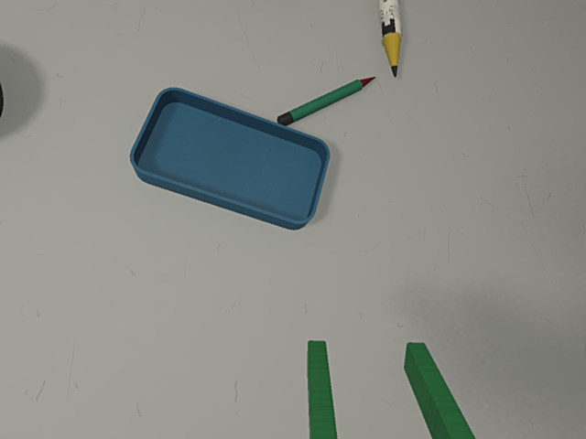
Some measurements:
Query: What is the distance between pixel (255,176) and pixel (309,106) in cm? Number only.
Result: 6.4
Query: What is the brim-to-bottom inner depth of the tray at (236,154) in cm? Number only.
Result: 1.3
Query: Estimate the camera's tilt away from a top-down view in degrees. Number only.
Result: 21
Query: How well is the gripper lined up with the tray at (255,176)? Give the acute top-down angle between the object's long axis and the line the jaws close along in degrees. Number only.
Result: 14
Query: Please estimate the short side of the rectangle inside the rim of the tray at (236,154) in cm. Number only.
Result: 5.7
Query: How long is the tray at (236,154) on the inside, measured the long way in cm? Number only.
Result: 10.9
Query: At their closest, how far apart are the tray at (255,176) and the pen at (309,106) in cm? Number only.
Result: 0.6
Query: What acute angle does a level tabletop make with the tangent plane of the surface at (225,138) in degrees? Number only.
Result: 0
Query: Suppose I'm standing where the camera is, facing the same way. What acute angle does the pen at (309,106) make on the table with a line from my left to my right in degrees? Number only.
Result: 34
